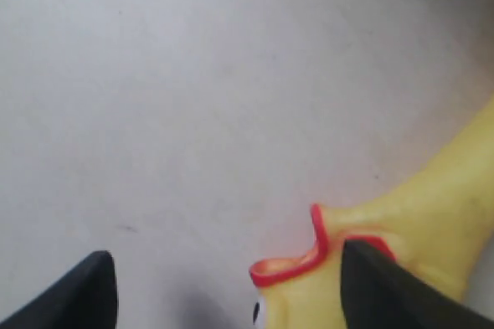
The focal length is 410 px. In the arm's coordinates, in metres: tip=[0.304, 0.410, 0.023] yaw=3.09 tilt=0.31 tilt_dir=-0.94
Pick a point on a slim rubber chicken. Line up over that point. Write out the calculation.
Slim rubber chicken: at (433, 224)
Going straight down, the gripper lands at: (243, 252)
Gap right in the picture ≈ 0.055 m
Gap up in the picture ≈ 0.021 m
Picture right, in the arm's axes = (cos(yaw), sin(yaw)) = (cos(3.09), sin(3.09)) = (-0.999, 0.052)
Picture up, in the arm's axes = (-sin(yaw), cos(yaw)) = (-0.052, -0.999)
Move = gap right × picture right + gap up × picture up = 0.055 × (-0.999, 0.052) + 0.021 × (-0.052, -0.999) = (-0.056, -0.018) m
Goal = tip + move = (0.304, 0.410) + (-0.056, -0.018) = (0.248, 0.392) m
Distance to move = √((-0.056)² + (-0.018)²) = 0.059 m
Lined up to begin with (within 0.02 m)? 0.059 ≥ 0.02, so no
